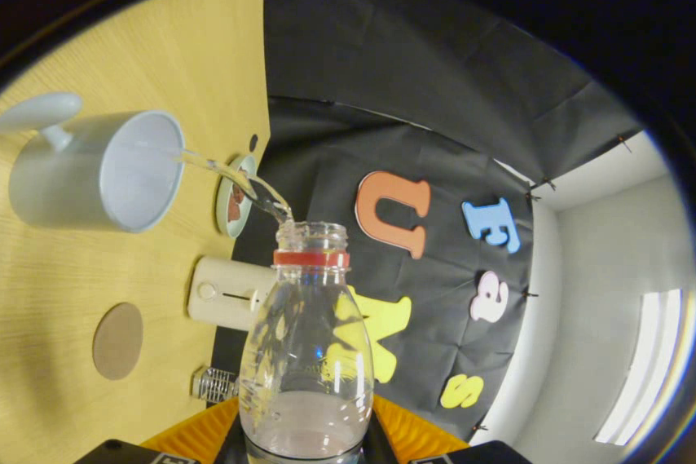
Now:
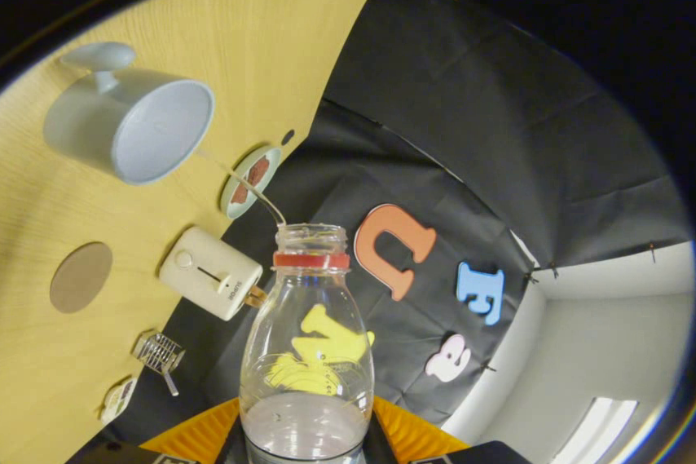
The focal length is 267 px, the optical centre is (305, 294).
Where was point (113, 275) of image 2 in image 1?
[147, 329]
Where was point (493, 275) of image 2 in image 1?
[497, 205]
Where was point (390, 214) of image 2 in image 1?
[379, 180]
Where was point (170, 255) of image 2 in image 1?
[192, 292]
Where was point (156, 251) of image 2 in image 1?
[177, 292]
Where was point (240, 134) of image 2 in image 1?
[210, 153]
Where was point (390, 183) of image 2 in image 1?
[366, 153]
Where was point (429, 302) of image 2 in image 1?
[448, 250]
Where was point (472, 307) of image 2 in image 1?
[490, 241]
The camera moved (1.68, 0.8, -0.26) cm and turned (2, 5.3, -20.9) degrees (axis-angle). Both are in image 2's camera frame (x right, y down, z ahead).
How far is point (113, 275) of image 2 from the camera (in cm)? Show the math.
Match in image 1: (147, 329)
Lens distortion: too large to triangulate
Depth ≈ 30.7 cm
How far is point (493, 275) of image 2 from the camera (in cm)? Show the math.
Match in image 1: (497, 205)
Lens distortion: too large to triangulate
Depth ≈ 108.7 cm
